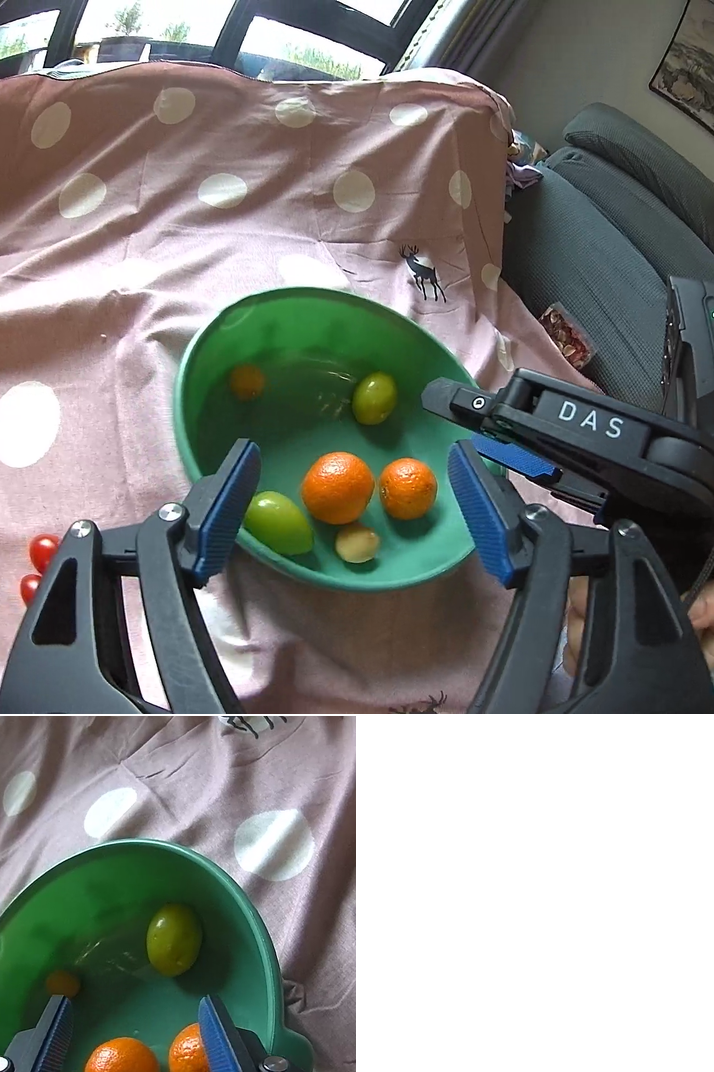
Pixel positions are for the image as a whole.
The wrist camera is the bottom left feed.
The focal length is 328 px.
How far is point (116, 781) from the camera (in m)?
0.363
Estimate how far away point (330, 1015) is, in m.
0.159
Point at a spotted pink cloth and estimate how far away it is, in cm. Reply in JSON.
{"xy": [352, 809], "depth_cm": 19.7}
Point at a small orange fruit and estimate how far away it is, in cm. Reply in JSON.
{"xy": [63, 983], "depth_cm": 25.0}
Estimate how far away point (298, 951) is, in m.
0.182
